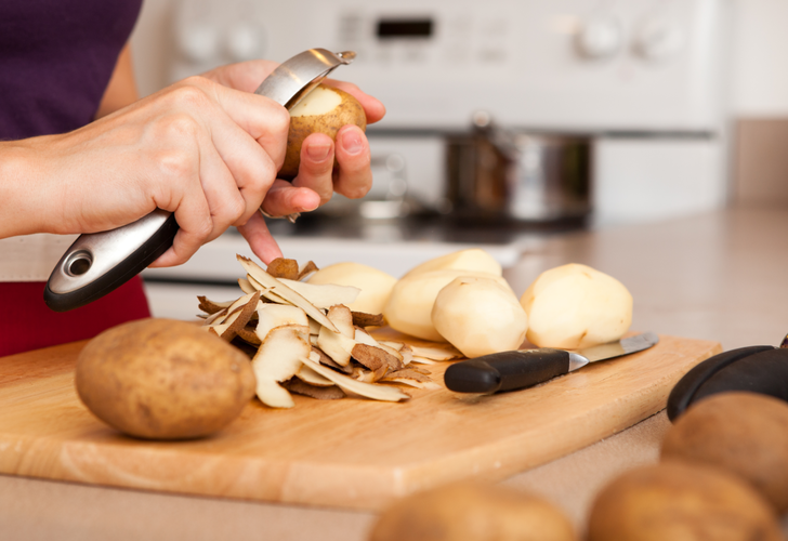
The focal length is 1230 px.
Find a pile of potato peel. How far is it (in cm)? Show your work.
Position in the image: (313, 340)
Endpoints: (200, 297), (438, 387)
Span in the image = √((438 − 200)² + (387 − 297)²) = 254 px
Real span ≈ 12.4 cm
Depth = focal length × real span / span in the image = 1230 × 12.4 / 254 = 60.0 cm
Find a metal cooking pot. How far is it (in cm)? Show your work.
Position in the image: (517, 175)
Endpoints: (447, 169), (590, 182)
Span in the image = √((590 − 447)² + (182 − 169)²) = 144 px
Real span ≈ 18.0 cm
Depth = focal length × real span / span in the image = 1230 × 18.0 / 144 = 153.8 cm
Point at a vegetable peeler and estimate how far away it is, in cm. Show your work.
Position in the image: (160, 226)
Endpoints: (52, 308), (351, 51)
Span in the image = √((351 − 52)² + (308 − 51)²) = 394 px
Real span ≈ 19.5 cm
Depth = focal length × real span / span in the image = 1230 × 19.5 / 394 = 60.9 cm
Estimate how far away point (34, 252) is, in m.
0.761
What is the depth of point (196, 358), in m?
0.480
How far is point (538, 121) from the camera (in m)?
1.643
